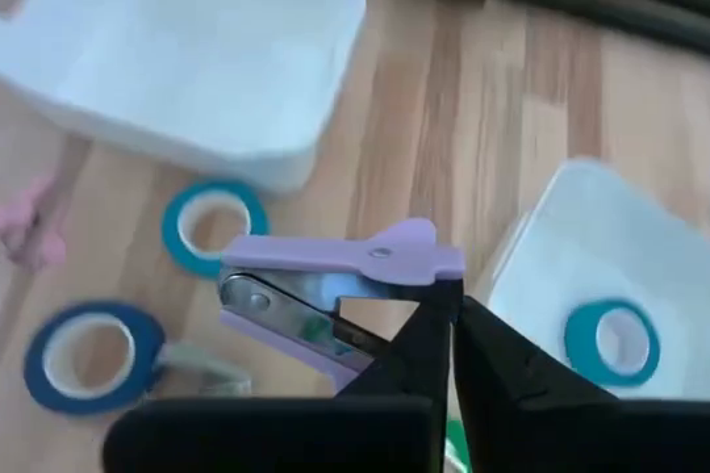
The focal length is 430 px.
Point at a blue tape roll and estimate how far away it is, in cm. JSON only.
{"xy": [97, 313], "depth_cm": 24.1}
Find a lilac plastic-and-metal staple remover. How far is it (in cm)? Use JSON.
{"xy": [287, 276], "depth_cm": 10.5}
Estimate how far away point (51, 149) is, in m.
0.284
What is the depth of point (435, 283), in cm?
10.2
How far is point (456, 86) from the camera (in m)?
0.370
